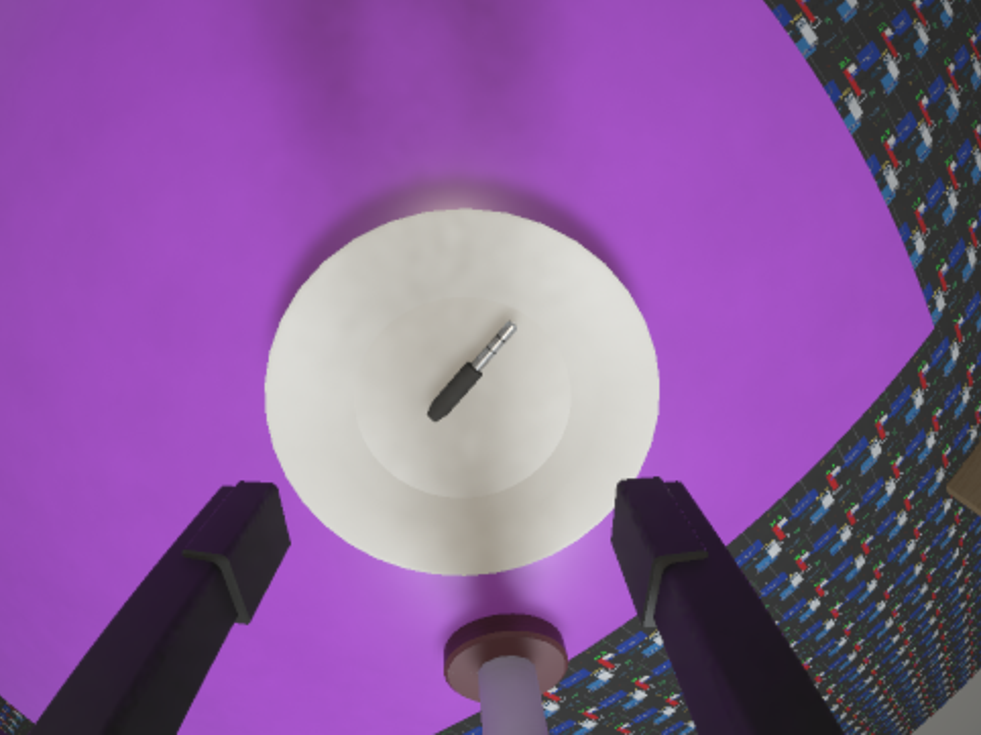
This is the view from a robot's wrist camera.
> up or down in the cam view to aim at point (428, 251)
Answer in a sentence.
Head up to aim at point (428, 251).
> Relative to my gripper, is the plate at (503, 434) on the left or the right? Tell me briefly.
Hmm, right.
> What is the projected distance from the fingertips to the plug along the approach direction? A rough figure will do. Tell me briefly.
About 15 cm along the axis.
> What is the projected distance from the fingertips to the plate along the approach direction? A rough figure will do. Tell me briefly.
Roughly 16 cm.
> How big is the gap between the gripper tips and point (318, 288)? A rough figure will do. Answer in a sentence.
I'd put it at 16 cm.
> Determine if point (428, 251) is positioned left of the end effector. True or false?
True
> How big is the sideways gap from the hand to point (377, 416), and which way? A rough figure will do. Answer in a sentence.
That's 5 cm left.
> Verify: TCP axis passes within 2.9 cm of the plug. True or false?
True
